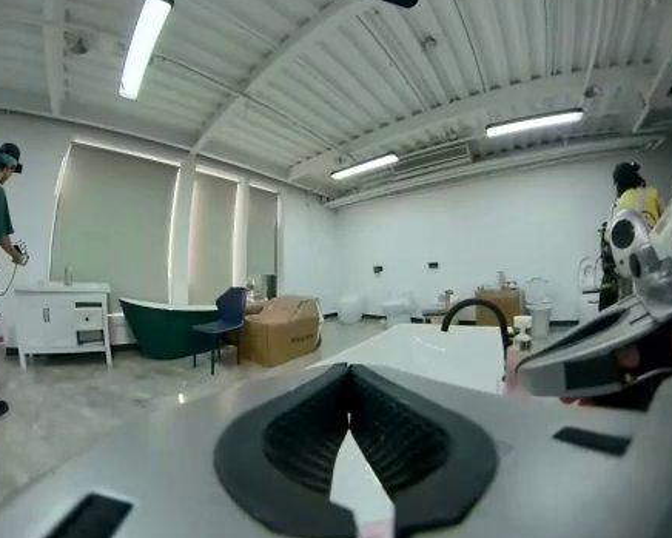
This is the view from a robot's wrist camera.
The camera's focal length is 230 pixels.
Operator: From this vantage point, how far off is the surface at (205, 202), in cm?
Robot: 338.8 cm
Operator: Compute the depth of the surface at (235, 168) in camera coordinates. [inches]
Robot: 143.6 in
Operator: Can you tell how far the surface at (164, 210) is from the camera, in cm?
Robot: 291.1 cm
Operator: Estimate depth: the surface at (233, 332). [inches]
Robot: 111.3 in
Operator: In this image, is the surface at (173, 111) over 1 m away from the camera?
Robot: Yes
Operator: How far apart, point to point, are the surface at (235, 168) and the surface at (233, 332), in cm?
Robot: 269.6 cm
